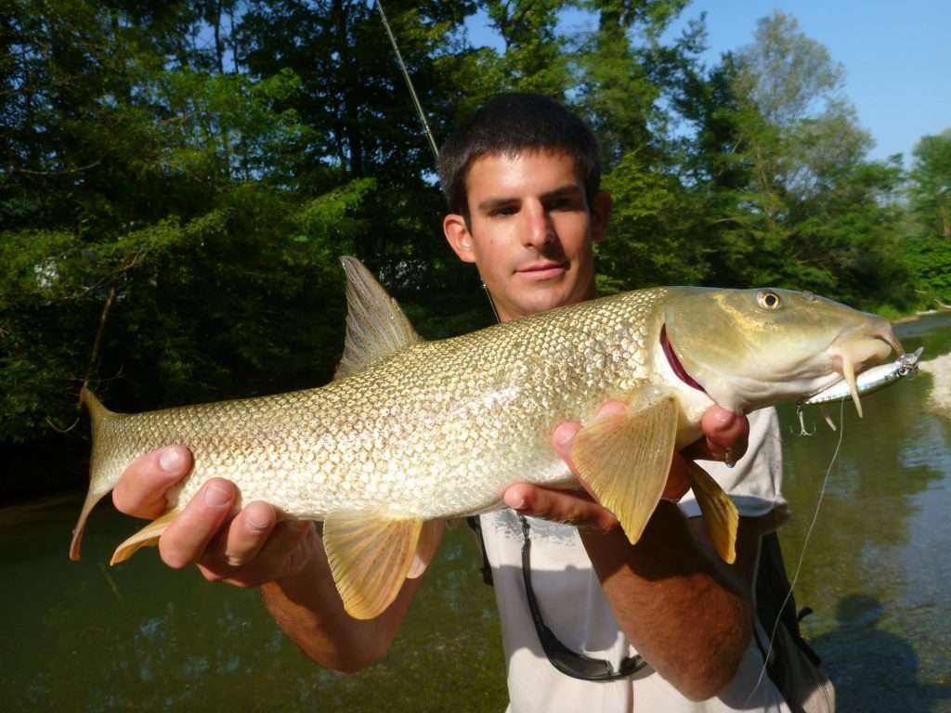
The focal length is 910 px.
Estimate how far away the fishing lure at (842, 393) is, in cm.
70.9
